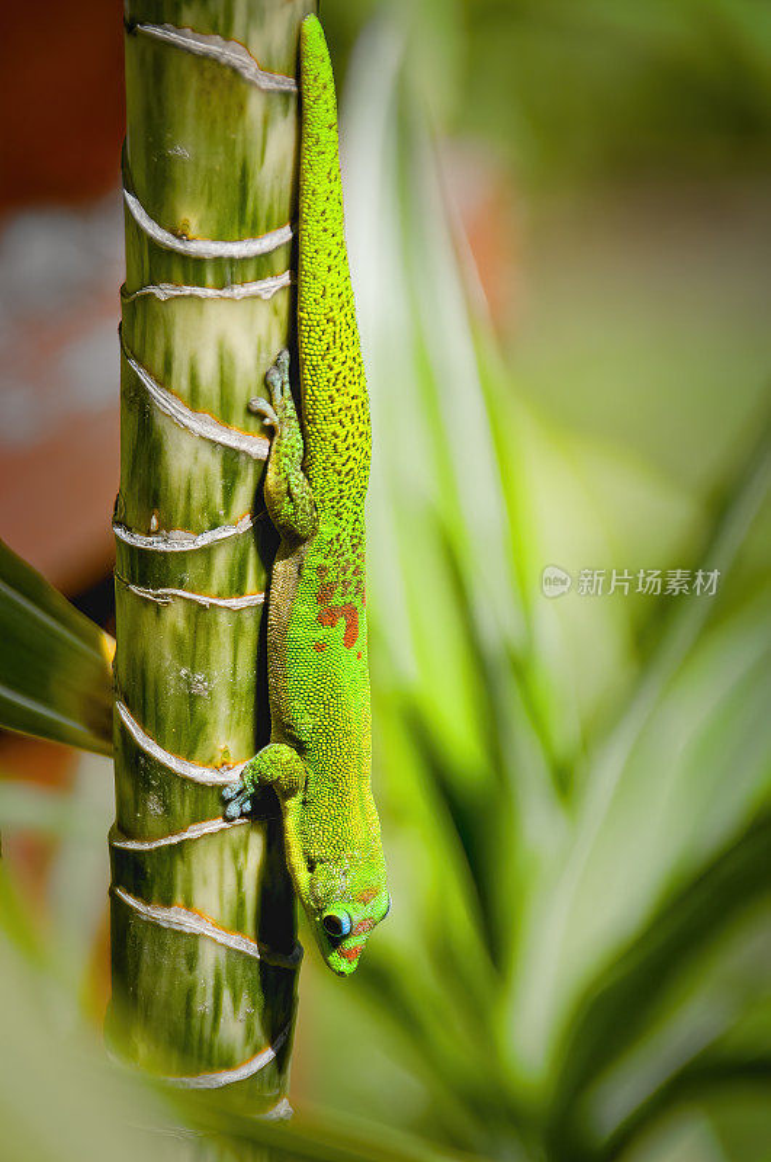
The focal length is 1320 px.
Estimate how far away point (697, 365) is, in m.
0.19
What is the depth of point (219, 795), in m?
0.15
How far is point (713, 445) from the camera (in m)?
0.20
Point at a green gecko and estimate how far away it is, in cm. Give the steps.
Location: (318, 568)
Edges: (311, 16), (340, 975)
Size in the image = √((340 - 311)² + (975 - 16)²) = 959 px
Actual size ≈ 11.5 cm
Distance from the camera = focal length × actual size / size in the image = 1320 × 11.5 / 959 = 15.8 cm
